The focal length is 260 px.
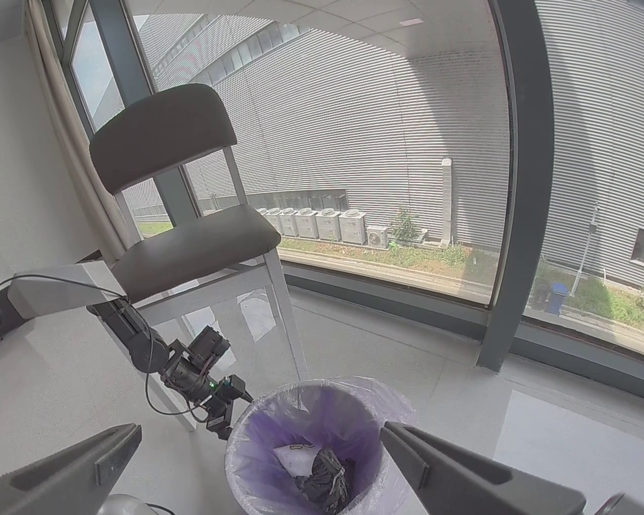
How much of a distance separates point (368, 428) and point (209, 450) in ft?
1.397

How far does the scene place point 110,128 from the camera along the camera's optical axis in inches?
19.95

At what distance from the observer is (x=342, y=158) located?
0.735 m

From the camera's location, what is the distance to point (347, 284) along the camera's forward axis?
0.889m

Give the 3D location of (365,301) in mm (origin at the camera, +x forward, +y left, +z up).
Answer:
(842, -142, -138)

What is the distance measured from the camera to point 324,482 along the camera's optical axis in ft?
0.865

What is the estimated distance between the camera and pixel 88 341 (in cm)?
90.5

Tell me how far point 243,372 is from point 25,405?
1.072 meters

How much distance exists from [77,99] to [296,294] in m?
2.526

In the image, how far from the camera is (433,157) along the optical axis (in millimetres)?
592

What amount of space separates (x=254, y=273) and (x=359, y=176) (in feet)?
1.492

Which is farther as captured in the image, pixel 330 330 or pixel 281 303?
pixel 330 330

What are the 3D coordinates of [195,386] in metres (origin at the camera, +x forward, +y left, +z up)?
(0.328, 0.185, -0.193)

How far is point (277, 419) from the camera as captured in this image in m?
0.345

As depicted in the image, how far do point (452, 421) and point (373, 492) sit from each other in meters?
0.348

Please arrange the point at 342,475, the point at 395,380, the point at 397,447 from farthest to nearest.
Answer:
the point at 395,380
the point at 342,475
the point at 397,447

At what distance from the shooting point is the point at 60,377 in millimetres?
686

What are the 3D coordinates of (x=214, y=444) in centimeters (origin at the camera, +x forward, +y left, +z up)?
(48.4, 23.9, -44.6)

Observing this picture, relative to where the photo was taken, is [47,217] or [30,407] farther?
[47,217]

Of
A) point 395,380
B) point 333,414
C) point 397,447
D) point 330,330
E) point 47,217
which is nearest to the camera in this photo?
point 397,447

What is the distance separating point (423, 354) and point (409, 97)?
0.610 meters

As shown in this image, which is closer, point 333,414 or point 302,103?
point 333,414

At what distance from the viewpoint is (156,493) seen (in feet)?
1.169
